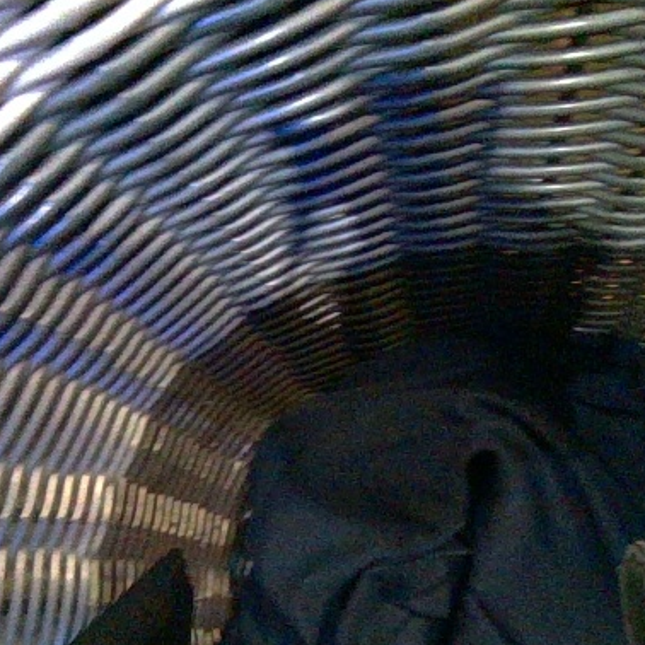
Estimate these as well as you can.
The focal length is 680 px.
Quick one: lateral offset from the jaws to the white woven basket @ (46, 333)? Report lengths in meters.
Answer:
0.094 meters left
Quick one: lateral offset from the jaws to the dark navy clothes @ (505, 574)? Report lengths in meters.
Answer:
0.052 meters right
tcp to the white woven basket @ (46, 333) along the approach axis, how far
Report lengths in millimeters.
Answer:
109 millimeters
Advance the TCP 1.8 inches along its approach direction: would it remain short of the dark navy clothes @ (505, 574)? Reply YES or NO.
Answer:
YES
